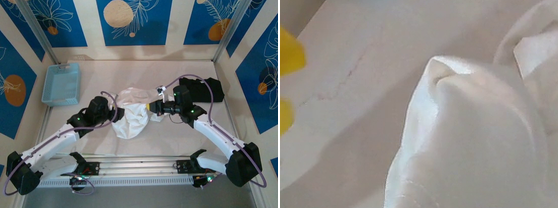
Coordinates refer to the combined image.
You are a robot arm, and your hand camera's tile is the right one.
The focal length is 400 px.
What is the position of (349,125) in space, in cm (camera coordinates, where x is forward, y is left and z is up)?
(46.9, 8.3, -2.6)

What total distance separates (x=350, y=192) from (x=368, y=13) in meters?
0.265

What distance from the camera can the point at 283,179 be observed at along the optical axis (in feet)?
1.629

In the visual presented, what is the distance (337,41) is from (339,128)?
0.513 ft

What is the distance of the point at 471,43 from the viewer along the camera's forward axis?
415 mm

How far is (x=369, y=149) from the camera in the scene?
430 mm

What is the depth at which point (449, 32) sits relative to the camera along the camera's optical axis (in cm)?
44.3

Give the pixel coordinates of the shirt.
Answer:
(547, 169)

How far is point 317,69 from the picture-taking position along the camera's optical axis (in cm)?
57.6

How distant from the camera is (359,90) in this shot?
1.609ft

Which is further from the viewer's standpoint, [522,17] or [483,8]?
[483,8]

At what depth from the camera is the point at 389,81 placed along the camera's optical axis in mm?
464

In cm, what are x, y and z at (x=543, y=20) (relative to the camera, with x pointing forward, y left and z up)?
(35.3, -10.6, 7.1)

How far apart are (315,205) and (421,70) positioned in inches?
7.59

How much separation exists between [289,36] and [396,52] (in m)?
0.253

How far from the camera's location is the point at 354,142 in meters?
0.450
